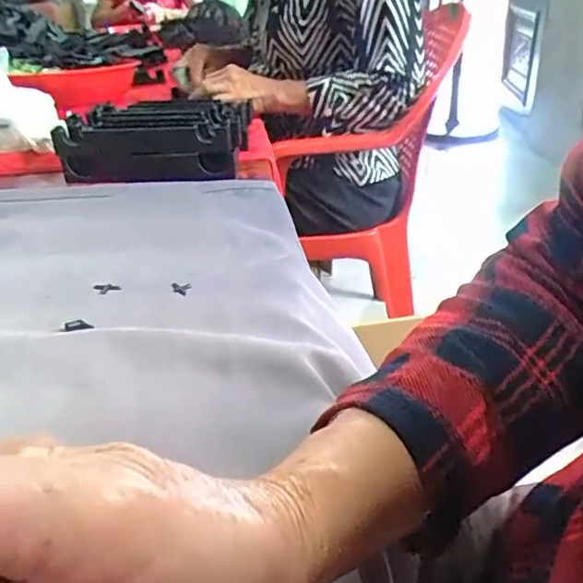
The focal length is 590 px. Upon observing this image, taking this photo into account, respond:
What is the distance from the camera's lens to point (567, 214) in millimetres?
258

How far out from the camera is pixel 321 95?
0.91 m

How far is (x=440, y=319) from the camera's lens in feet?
0.89

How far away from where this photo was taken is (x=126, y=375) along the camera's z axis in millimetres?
350

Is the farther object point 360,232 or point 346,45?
point 360,232

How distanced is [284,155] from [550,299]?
0.68 m

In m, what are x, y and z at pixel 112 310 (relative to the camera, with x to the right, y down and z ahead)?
(-0.129, 0.014, 0.424)

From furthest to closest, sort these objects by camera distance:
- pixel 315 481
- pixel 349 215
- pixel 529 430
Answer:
pixel 349 215, pixel 529 430, pixel 315 481

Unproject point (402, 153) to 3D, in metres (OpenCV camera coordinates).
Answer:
(0.192, -0.238, 1.014)

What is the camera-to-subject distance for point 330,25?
88.5 cm

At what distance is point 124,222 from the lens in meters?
0.55

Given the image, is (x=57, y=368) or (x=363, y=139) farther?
(x=363, y=139)

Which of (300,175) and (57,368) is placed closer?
(57,368)

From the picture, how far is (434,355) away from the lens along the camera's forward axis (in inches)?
9.46

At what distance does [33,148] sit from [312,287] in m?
0.48

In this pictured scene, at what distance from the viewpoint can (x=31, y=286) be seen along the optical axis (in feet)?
1.51

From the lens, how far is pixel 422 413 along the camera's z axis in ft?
0.71

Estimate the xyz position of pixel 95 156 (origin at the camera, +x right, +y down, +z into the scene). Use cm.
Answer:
(-21.9, -15.1, 65.6)

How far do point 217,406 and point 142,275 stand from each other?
0.574 ft

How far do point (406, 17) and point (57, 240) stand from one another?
0.61 m

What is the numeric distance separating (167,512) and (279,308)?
28.3cm

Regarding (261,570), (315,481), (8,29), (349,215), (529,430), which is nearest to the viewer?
(261,570)

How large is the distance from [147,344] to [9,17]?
164.7 centimetres
